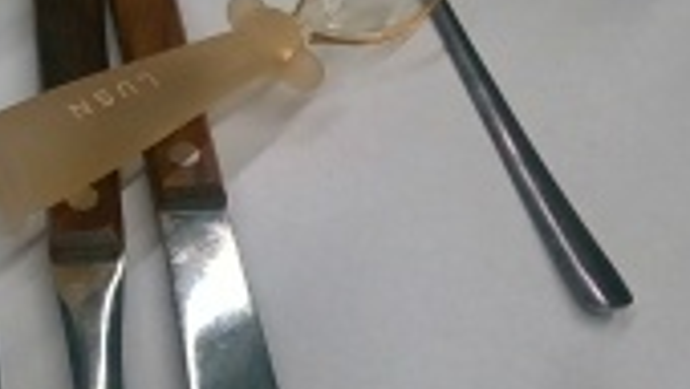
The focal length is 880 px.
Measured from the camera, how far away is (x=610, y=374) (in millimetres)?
161

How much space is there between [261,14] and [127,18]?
0.031 metres

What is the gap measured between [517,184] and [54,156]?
3.83 inches

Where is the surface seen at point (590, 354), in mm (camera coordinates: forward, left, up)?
(163, -46, -30)

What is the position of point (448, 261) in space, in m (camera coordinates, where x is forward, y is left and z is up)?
(0.175, -0.021, -0.013)

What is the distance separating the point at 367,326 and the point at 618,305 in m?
0.049

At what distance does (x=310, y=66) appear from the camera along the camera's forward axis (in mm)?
195

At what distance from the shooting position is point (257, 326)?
153mm

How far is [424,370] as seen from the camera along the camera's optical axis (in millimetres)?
155

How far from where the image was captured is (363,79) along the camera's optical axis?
0.212 metres

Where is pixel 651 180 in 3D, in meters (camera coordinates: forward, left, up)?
(0.201, -0.069, 0.003)

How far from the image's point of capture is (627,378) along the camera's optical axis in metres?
0.161

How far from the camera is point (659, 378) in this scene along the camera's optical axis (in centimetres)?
16.2

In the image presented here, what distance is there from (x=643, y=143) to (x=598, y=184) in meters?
0.021

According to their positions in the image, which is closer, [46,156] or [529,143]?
[46,156]

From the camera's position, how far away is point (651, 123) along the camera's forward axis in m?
0.216

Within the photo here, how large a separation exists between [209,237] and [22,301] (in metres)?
0.035

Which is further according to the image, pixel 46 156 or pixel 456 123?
pixel 456 123

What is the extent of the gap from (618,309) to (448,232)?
0.037 m

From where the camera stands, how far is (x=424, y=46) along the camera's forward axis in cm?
22.4

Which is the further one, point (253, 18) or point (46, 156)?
point (253, 18)
